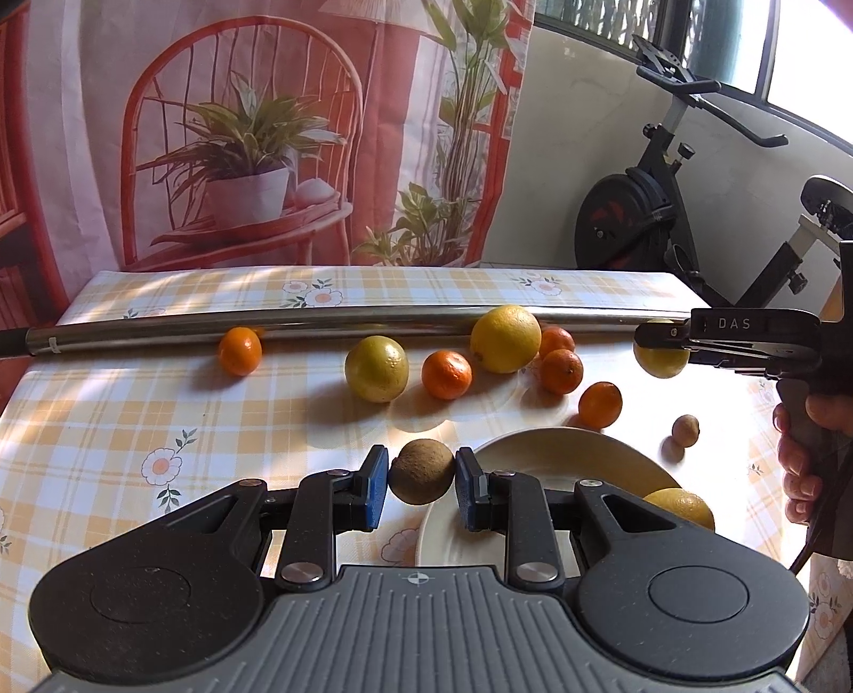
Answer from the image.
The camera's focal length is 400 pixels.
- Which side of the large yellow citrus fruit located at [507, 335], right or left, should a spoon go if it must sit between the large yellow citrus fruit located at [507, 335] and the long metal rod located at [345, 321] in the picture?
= left
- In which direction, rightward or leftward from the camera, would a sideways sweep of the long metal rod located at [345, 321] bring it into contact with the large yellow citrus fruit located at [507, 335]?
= rightward
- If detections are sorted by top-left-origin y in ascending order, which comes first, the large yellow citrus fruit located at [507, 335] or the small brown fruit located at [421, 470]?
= the large yellow citrus fruit
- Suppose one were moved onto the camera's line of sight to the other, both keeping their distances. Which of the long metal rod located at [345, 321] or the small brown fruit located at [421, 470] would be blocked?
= the long metal rod
